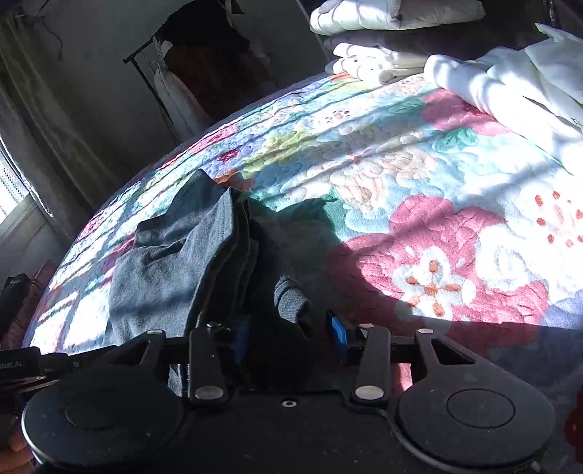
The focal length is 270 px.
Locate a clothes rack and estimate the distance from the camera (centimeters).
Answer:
[203,55], 89.0 centimeters

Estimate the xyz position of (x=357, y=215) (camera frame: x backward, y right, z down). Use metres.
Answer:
(-0.223, 0.058, -0.032)

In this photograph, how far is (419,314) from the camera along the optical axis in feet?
0.478

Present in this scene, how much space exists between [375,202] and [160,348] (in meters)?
0.203

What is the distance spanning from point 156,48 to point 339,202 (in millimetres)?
1291

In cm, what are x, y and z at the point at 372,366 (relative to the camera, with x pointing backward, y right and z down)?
(-6.8, 2.3, 3.1)

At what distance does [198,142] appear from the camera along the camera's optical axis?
71.9 centimetres

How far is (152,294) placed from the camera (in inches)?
9.22

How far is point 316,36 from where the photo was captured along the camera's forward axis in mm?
947

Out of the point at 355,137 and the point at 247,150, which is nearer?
the point at 355,137

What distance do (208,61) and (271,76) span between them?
0.289 metres

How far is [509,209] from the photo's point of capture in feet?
0.492

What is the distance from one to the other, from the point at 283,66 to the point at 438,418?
51.75 inches

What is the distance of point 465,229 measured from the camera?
0.530 feet

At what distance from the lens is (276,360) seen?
5.65 inches

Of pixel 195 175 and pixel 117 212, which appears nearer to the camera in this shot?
pixel 195 175

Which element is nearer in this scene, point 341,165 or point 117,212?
point 341,165

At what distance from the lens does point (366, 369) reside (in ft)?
0.220
